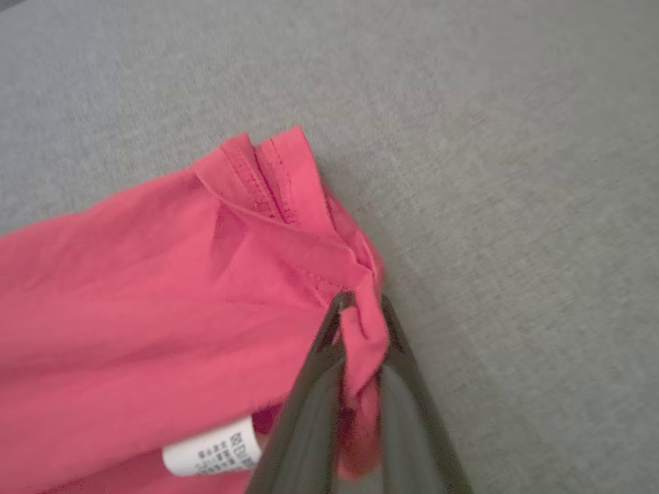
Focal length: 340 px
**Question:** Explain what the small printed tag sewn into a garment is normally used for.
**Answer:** It normally gives information such as washing instructions, fabric content or size.

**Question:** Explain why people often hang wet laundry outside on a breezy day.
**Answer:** Moving air carries moisture away, so the laundry dries faster.

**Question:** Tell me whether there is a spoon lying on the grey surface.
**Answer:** No, there is no spoon on the grey surface.

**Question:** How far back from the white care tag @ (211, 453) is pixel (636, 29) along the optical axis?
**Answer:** 0.076 meters.

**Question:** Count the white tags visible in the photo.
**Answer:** One white tag.

